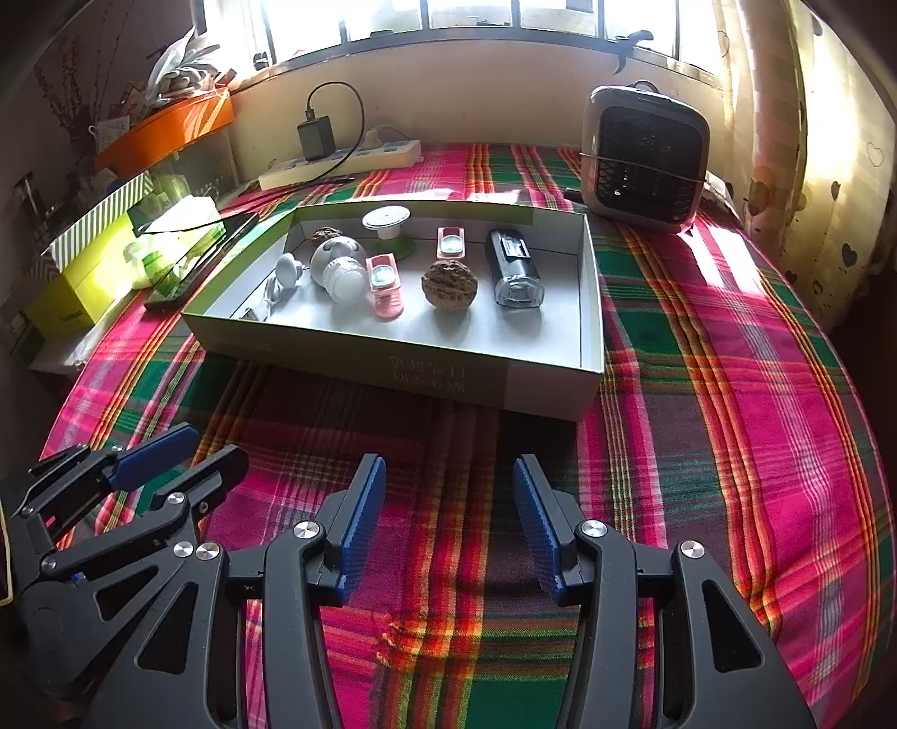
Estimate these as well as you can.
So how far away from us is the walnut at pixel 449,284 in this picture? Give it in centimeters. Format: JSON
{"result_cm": 18.3}
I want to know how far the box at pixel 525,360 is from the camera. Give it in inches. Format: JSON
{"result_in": 5.0}
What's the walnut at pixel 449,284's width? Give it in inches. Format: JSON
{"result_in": 1.2}
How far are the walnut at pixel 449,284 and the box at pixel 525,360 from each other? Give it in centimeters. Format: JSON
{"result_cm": 7.7}
